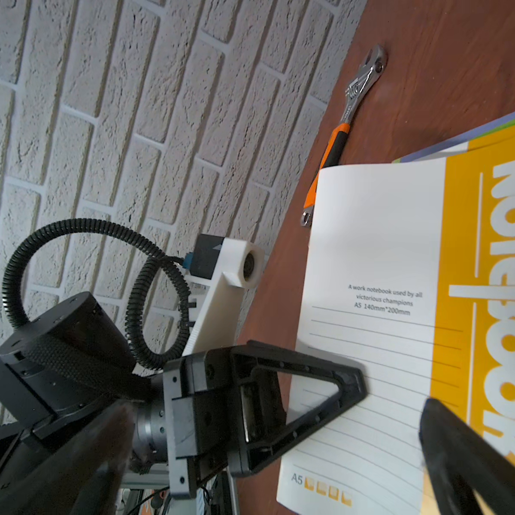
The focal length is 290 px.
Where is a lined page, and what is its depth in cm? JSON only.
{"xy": [356, 469], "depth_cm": 17.2}
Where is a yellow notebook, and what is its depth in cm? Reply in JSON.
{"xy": [456, 285], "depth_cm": 16.0}
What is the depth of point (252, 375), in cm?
18.5
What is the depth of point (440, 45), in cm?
23.6
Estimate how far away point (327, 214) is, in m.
0.209
